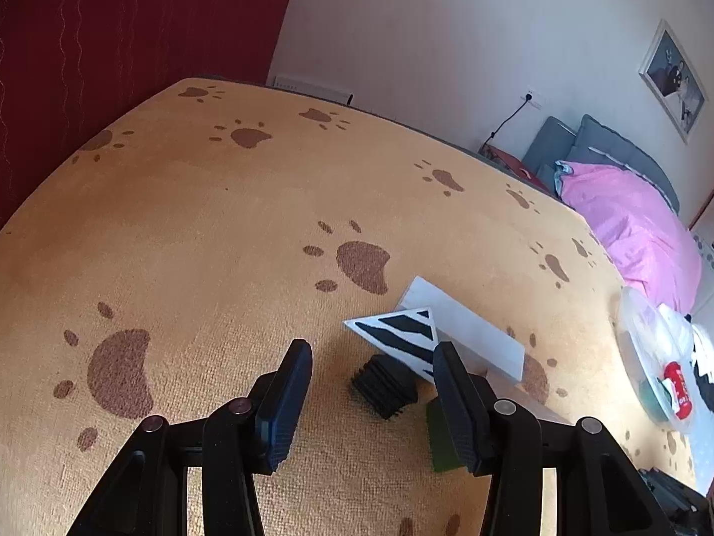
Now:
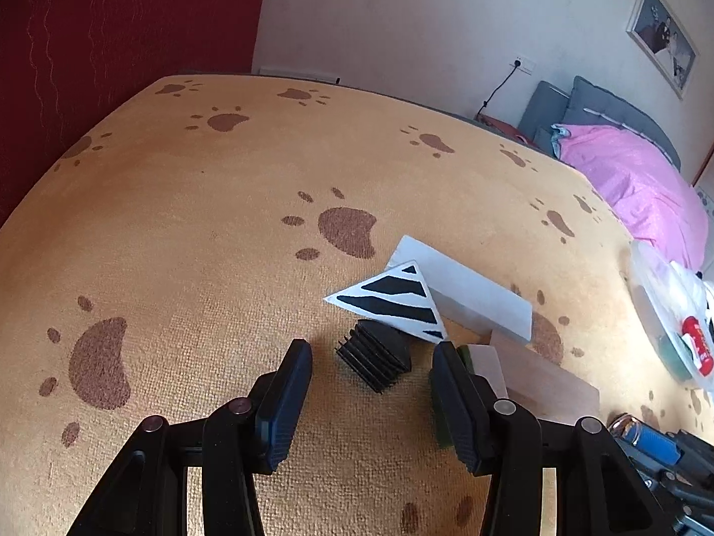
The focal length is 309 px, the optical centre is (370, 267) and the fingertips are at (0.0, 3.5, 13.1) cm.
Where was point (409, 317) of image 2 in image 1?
[418, 356]
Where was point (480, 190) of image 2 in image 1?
[485, 232]
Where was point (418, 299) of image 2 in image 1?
[426, 341]
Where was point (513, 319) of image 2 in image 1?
[507, 360]
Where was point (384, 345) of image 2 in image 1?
[394, 376]
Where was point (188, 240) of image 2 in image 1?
[212, 259]
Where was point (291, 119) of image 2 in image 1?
[312, 142]
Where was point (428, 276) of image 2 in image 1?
[436, 317]
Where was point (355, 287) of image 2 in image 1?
[368, 318]
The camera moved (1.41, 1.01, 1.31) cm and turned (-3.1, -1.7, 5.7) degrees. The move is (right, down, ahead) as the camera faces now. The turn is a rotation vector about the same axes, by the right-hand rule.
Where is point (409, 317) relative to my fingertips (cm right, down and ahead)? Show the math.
Match in image 1: (418, 356)
Lens distortion: small
Corrected for the turn = (418, 356) rotated by (3.1, 1.7, -5.7) degrees = (434, 333)
Disparity in x = 434 - 409 = 25 px
Pixels from centre = 434 - 370 = 64 px
Depth = (focal length * move right - pixels from centre * move ahead) / disparity = (309 * 1.41 - 64 * 1.31) / 25 = (435.69 - 83.84) / 25 = 351.85 / 25 = 14.1 cm
Right of the camera = (x - centre x) * depth / focal length = (409 - 370) * 14.1 / 309 = 1.8 cm
Down from the camera = (y - centre y) * depth / focal length = (317 - 267) * 14.1 / 309 = 2.3 cm
Offset = (right, down, depth) - fingertips = (1.8, 2.3, 14.1) - (0.0, 3.5, 13.1) = (1.8, -1.2, 1.0) cm
Between the fingers? maybe
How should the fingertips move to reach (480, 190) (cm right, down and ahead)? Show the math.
Match in image 1: (485, 232)
Lens distortion: too large to triangulate
Depth by eye: about 27.2 cm
Right of the camera: about 10.4 cm
Down from the camera: about -7.3 cm
Offset = (right, down, depth) - fingertips = (10.4, -7.3, 27.2) - (0.0, 3.5, 13.1) = (10.4, -10.8, 14.1) cm
Between the fingers? no
